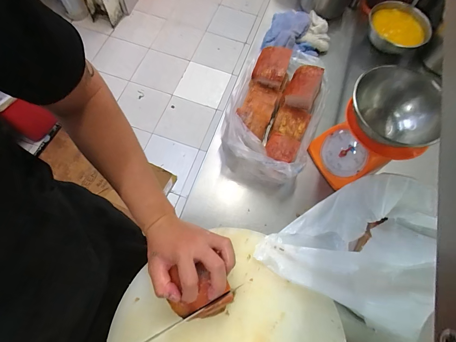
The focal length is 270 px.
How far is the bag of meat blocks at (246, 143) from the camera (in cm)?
63.4
